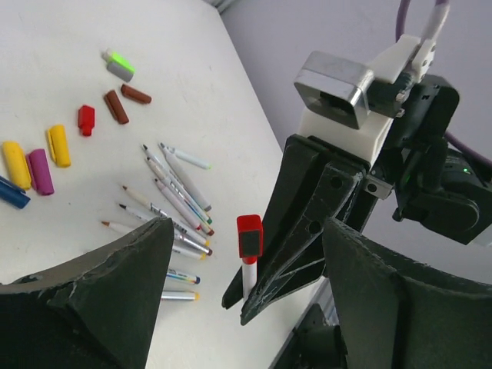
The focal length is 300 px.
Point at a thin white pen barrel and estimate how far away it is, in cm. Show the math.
Pixel: (195, 192)
Edges: (166, 153), (208, 210)
Size in pixels = sqrt((208 - 166)^2 + (210 - 153)^2) = 71 px
Physical size: about 9.6 cm
Depth = focal length * physical size / size in pixels = 300 * 9.6 / 71 = 40.6 cm
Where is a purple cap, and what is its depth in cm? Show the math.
Pixel: (36, 159)
Edges: (34, 150), (44, 194)
Size in pixels = sqrt((44 - 34)^2 + (194 - 150)^2) = 45 px
Physical size: about 4.0 cm
Depth = focal length * physical size / size in pixels = 300 * 4.0 / 45 = 26.7 cm
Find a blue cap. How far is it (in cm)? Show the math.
Pixel: (12, 194)
Edges: (6, 201), (16, 185)
Size in pixels = sqrt((16 - 6)^2 + (201 - 185)^2) = 19 px
Physical size: about 1.4 cm
Depth = focal length * physical size / size in pixels = 300 * 1.4 / 19 = 22.1 cm
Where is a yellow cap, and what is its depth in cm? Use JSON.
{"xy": [18, 167], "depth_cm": 24.6}
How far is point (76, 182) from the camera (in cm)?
29.0
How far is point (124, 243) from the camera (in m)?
0.106
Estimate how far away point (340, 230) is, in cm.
12.1
